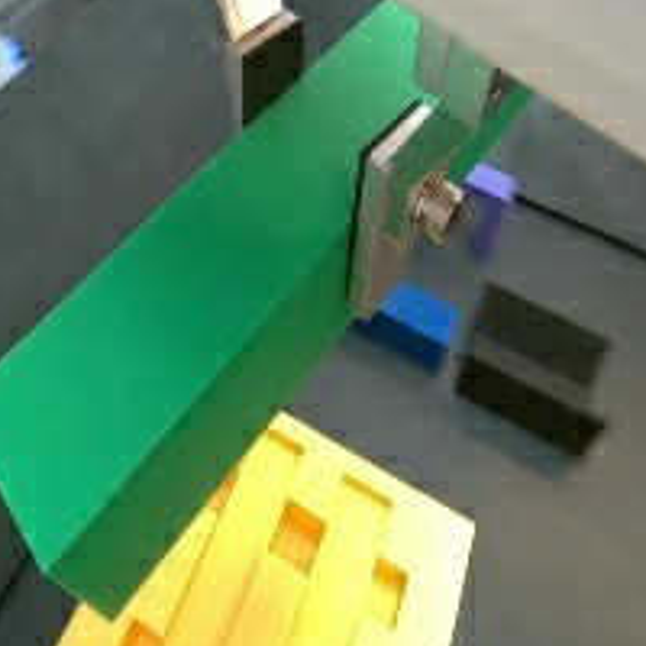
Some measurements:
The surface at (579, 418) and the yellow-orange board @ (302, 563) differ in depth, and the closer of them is the yellow-orange board @ (302, 563).
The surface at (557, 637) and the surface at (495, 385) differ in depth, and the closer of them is the surface at (557, 637).
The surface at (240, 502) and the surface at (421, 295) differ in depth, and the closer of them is the surface at (240, 502).
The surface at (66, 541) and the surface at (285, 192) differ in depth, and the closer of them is the surface at (66, 541).
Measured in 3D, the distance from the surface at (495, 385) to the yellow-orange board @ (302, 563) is 210 millimetres.
